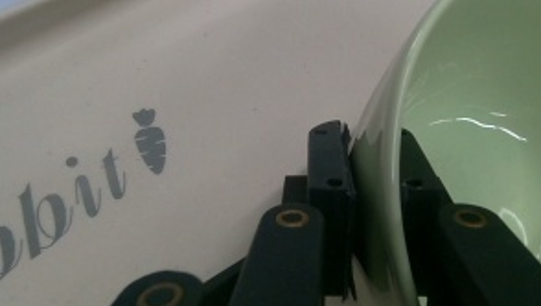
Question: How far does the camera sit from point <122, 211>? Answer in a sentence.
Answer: Point <122, 211> appears at a camera distance of 0.119m.

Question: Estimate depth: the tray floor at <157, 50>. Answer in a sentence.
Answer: In camera coordinates, the tray floor at <157, 50> has a depth of 0.131m.

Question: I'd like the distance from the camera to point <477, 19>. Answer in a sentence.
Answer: In this image, the depth of point <477, 19> is roughly 0.089m.

